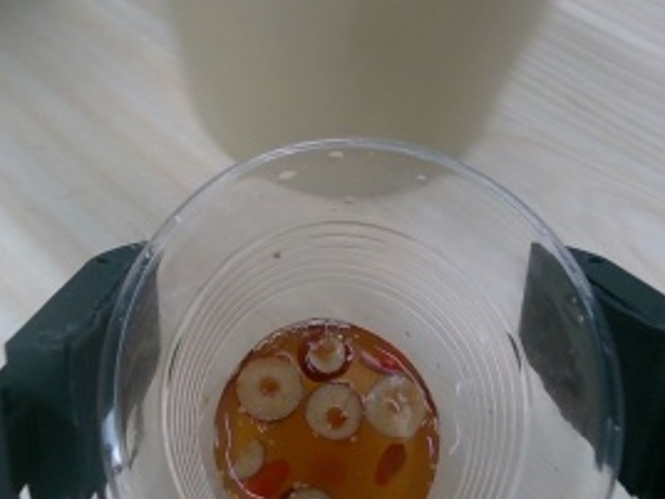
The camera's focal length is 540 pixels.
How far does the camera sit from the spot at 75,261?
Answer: 18.5 centimetres.
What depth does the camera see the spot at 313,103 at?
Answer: 16.9 centimetres.
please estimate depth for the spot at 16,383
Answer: 6.3 centimetres.
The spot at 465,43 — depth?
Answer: 15.6 centimetres.
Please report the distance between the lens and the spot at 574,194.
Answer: 22.2 centimetres.
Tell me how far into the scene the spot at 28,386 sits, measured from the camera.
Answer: 6.3 centimetres.
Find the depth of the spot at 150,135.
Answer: 21.6 centimetres.
